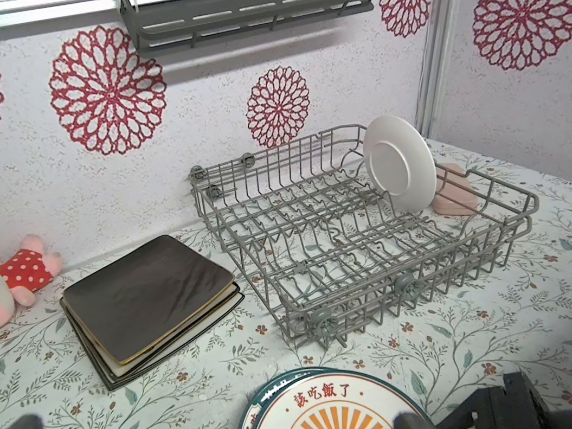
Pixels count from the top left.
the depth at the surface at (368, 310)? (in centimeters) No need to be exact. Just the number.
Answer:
55
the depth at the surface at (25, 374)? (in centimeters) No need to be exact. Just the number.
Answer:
46
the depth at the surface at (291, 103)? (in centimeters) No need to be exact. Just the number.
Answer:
87
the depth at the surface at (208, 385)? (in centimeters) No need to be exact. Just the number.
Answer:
45
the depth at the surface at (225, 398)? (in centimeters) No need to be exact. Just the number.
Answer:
44
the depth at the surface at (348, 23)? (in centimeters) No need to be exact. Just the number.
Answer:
87
